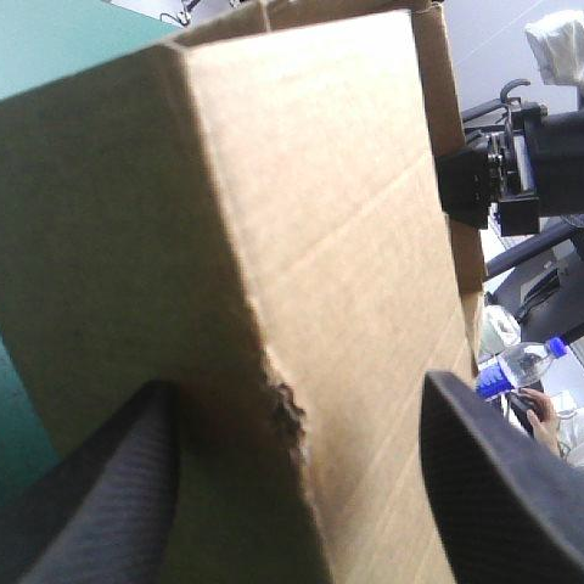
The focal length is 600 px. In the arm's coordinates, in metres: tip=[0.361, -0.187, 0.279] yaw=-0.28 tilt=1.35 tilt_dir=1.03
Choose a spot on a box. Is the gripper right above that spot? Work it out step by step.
Box: pixel (273, 219)
Going straight down, the gripper lands at: (299, 419)
Gap right in the image: about -0.030 m
Gap up in the image: about 0.018 m
Image right, in the arm's axes = (cos(yaw), sin(yaw)) = (cos(-0.28), sin(-0.28)) = (0.961, -0.276)
Image up, in the arm's axes = (-sin(yaw), cos(yaw)) = (0.276, 0.961)
Move = gap right * image right + gap up * image up = -0.030 * (0.961, -0.276) + 0.018 * (0.276, 0.961) = (-0.024, 0.026) m
New position = tip + move = (0.361, -0.187) + (-0.024, 0.026) = (0.337, -0.161) m
Length of the move = sqrt((-0.024)^2 + 0.026^2) = 0.035 m
Lined up (within 0.02 m)? 0.035 >= 0.02, so no
